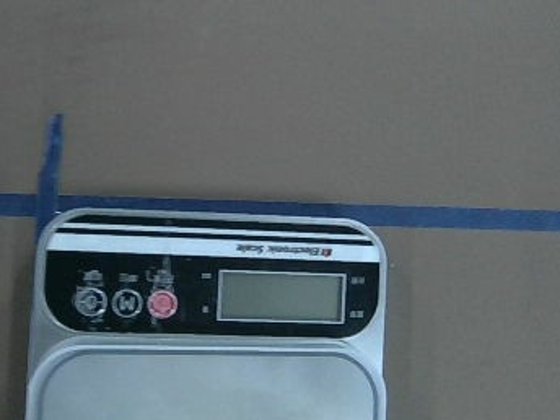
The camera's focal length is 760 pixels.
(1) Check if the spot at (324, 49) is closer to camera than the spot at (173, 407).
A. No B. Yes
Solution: A.
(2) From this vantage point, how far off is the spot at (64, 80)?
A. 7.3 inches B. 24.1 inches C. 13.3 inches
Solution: C.
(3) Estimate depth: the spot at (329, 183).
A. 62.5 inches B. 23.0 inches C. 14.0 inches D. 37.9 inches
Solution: C.
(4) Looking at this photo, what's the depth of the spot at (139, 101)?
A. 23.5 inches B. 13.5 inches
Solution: B.
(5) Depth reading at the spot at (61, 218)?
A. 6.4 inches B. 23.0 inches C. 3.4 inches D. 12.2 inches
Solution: D.
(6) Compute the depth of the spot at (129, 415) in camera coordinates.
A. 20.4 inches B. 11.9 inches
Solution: B.
